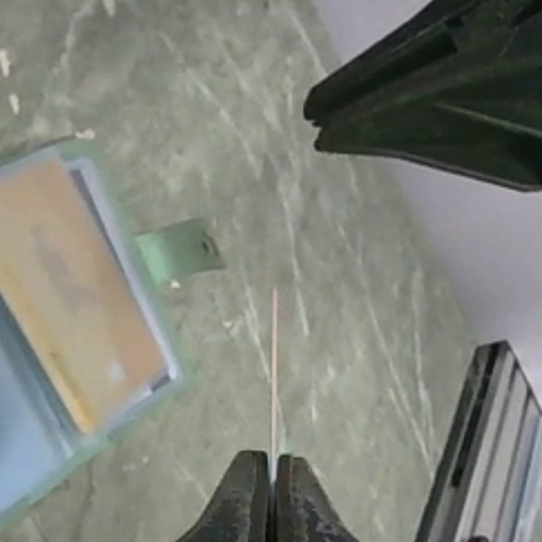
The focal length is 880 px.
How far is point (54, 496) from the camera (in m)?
0.288
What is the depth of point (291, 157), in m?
0.469
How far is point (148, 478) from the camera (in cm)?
32.5
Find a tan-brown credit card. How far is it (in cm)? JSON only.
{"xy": [30, 226], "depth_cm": 28.8}
